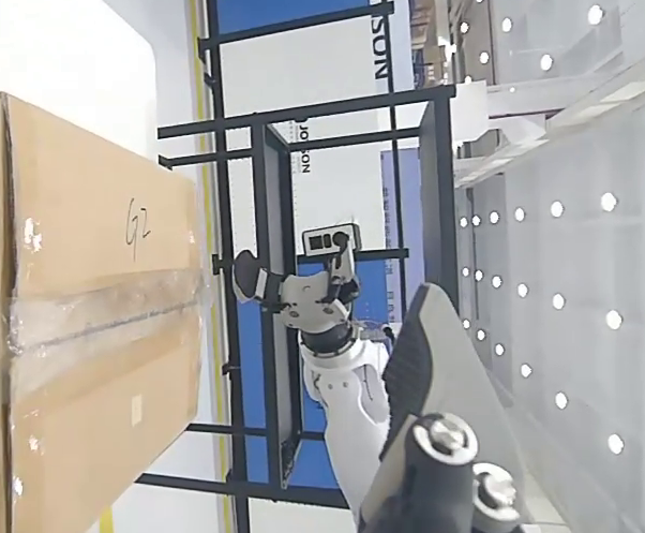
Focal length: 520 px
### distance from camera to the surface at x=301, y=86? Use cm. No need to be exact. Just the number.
320

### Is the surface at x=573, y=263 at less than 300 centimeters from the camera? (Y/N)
N

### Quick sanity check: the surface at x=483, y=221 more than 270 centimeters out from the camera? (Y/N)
Y

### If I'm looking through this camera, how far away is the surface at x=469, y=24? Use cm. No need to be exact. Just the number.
558

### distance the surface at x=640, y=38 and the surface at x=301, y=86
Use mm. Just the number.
2890

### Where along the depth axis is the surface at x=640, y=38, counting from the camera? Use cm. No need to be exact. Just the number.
453

